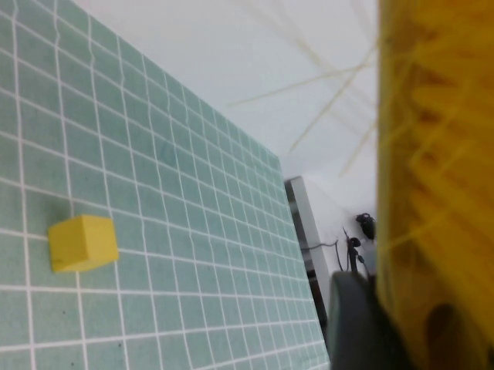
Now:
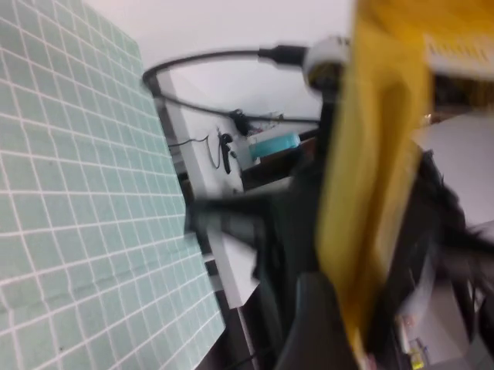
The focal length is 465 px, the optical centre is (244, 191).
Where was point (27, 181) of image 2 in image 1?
[191, 284]
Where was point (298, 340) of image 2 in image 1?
on the gripper
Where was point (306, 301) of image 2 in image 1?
on the gripper
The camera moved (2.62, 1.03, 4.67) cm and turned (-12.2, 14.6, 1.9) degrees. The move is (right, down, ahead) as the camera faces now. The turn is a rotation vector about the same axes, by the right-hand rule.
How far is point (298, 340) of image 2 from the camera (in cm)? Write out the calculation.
Same point in image 1: it moves with the camera, so can't triangulate
Estimated depth ≈ 8.2 cm
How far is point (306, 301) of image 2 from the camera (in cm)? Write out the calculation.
Same point in image 1: it moves with the camera, so can't triangulate
Estimated depth ≈ 9.7 cm
